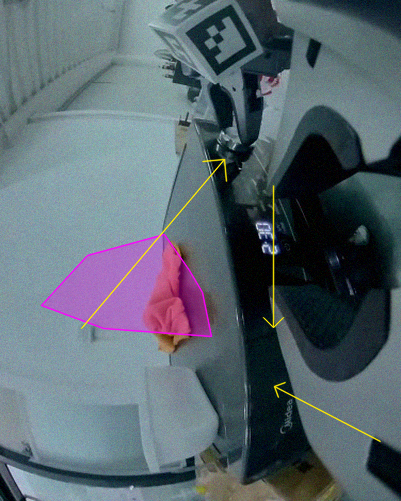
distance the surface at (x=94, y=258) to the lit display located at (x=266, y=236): 90 centimetres.
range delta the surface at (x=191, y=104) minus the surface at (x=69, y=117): 97 centimetres.
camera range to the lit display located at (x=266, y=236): 17 centimetres.
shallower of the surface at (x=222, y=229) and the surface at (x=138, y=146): The surface at (x=222, y=229).
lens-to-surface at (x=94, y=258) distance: 78 centimetres.
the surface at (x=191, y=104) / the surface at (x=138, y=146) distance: 173 centimetres.
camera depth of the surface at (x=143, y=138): 122 centimetres.
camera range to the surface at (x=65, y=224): 77 centimetres.
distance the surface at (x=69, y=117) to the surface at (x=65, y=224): 137 centimetres.
